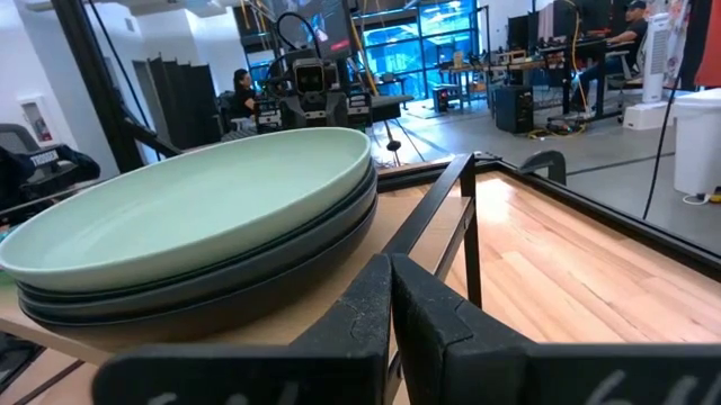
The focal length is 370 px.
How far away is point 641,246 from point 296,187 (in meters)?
0.42

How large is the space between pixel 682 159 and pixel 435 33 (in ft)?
11.66

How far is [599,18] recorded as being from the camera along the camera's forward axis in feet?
13.42

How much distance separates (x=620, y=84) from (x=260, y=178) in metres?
5.76

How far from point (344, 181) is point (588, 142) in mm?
4676

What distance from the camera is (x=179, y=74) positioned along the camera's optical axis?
456.2 cm

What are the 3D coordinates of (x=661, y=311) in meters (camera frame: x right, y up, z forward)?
(0.278, -0.097, 0.331)

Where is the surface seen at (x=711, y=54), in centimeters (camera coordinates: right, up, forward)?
(373.4, 158.5, 383.8)

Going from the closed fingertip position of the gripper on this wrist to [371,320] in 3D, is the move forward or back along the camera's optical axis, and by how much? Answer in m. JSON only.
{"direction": "back", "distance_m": 0.043}

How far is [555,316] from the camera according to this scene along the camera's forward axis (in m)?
0.35

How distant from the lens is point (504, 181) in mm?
714

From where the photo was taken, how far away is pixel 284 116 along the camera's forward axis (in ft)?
1.80

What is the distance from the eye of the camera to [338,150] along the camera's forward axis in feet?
0.84

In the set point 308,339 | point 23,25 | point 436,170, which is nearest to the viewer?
point 308,339

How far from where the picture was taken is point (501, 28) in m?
5.07

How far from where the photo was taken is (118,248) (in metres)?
0.21

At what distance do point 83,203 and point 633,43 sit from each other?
219.20 inches

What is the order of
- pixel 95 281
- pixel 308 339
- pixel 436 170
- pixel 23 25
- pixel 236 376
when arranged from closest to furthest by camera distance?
pixel 236 376 < pixel 308 339 < pixel 95 281 < pixel 436 170 < pixel 23 25

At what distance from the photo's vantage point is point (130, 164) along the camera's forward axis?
0.69 metres

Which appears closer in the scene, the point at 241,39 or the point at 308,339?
the point at 308,339

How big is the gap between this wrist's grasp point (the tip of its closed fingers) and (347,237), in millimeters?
65

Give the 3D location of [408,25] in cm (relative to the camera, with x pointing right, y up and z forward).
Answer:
(71.1, 251.4, 510.3)

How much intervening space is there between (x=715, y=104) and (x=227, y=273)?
10.253 feet

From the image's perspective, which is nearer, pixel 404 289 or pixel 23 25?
pixel 404 289

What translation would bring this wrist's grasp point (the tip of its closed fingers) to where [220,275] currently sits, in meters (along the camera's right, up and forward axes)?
(-0.061, -0.007, 0.025)

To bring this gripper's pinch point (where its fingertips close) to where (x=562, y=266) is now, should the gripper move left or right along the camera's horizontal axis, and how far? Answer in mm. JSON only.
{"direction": "right", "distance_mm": 227}

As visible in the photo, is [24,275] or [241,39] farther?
[241,39]
